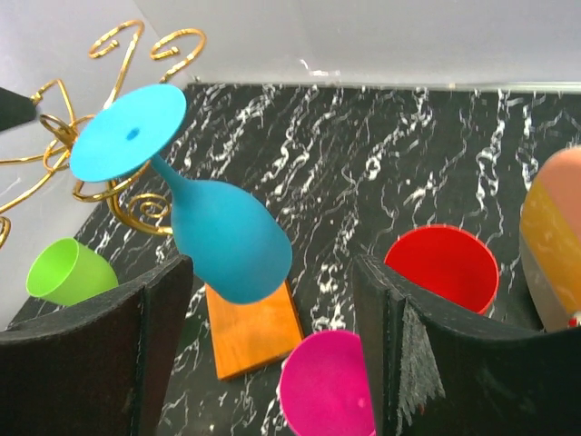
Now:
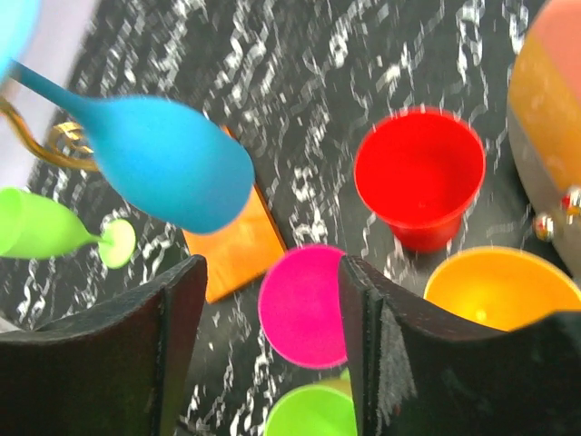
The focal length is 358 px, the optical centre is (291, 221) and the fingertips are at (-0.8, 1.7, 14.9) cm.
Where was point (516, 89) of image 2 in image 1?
[527, 221]
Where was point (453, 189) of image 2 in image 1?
[469, 299]
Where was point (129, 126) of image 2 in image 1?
[209, 203]
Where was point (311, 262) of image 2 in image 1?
[333, 347]
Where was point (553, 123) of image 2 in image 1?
[561, 255]
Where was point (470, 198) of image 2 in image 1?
[485, 307]
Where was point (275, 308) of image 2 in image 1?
[295, 384]
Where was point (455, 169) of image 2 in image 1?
[471, 281]
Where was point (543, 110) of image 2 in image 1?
[552, 243]
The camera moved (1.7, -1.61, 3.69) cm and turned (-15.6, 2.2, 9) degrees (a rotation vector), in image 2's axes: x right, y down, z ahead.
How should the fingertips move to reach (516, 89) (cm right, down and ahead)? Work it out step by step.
In image 1: (527, 221)
Lens distortion: small
Without the rotation = (527, 221) rotated by (15.6, -2.2, -9) degrees = (509, 85)
Shift in x = 509 - 516 = -7 px, too small to triangulate
Depth ≈ 27.1 cm
Right of the camera ≈ 17.3 cm
Down from the camera ≈ -10.1 cm
Offset = (right, down, depth) - fingertips = (17.3, -10.1, 27.1) - (-0.8, 1.7, 14.9) = (18.1, -11.8, 12.2) cm
Would closing now pinch that exact spot? no
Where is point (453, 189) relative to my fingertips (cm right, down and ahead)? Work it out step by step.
In image 1: (469, 299)
Lens distortion: small, but there's too little parallax to triangulate reliably
Depth ≈ 30.1 cm
Right of the camera = (x - centre x) × depth / focal length = (453 - 291) × 30.1 / 358 = 13.6 cm
Down from the camera = (y - centre y) × depth / focal length = (189 - 221) × 30.1 / 358 = -2.7 cm
Offset = (right, down, depth) - fingertips = (13.6, -2.7, 30.1) - (-0.8, 1.7, 14.9) = (14.4, -4.4, 15.2) cm
Would closing now pinch that exact spot? no
